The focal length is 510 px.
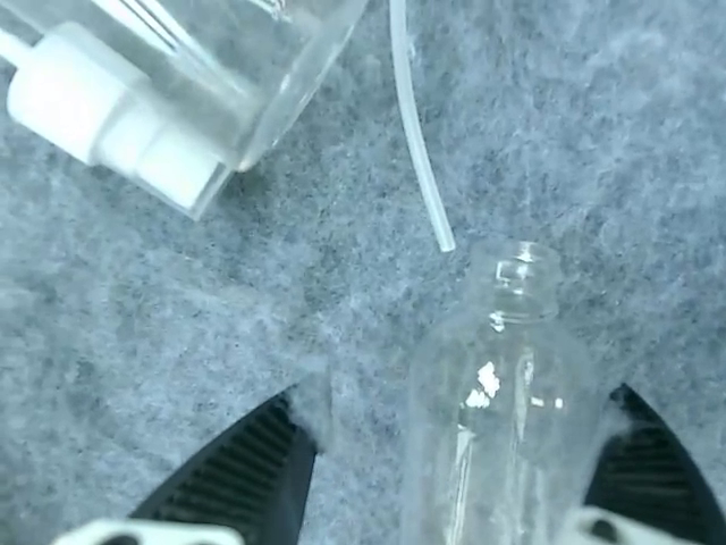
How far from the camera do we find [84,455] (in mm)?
135

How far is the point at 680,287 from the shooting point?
11.5cm

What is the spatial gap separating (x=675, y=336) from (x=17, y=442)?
6.49 inches

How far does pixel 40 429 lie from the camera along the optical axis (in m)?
0.13

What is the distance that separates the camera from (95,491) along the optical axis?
0.14m

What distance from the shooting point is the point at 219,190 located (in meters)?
0.10

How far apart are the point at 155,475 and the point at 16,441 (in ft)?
0.12

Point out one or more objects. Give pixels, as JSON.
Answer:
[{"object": "uncapped bottle", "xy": [499, 397]}, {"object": "tube", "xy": [419, 149]}]

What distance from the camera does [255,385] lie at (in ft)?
0.41

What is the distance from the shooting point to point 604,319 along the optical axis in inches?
4.66

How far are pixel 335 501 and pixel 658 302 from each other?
100 mm

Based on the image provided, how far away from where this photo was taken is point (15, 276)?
4.17 inches

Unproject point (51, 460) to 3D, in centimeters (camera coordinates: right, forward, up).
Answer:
(-8.2, 13.5, -5.0)

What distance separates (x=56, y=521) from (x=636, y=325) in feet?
0.54

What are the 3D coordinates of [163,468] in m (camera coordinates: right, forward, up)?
(-0.053, 0.137, -0.053)
